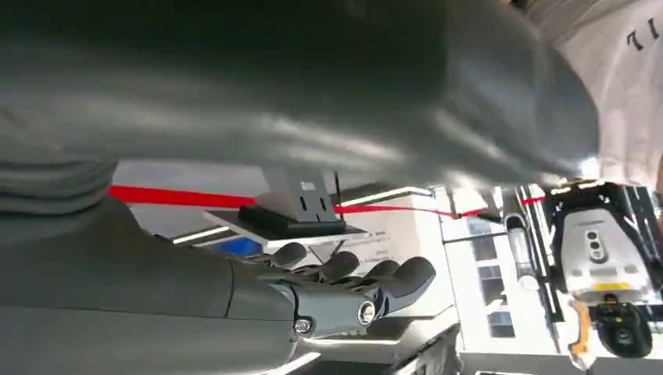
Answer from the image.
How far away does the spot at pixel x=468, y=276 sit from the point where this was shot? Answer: The spot at pixel x=468, y=276 sits about 5.43 m away.
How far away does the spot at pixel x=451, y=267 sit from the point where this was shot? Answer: The spot at pixel x=451, y=267 sits about 5.57 m away.
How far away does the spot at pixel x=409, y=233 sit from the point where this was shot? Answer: The spot at pixel x=409, y=233 sits about 5.23 m away.
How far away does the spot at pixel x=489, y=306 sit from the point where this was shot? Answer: The spot at pixel x=489, y=306 sits about 5.19 m away.
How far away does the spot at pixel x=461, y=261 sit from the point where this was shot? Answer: The spot at pixel x=461, y=261 sits about 5.52 m away.
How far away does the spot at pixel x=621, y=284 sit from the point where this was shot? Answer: The spot at pixel x=621, y=284 sits about 1.35 m away.
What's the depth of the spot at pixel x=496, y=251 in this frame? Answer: Somewhere near 5.29 m.
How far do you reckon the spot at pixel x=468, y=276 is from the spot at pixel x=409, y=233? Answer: Around 1.26 m, point to point.
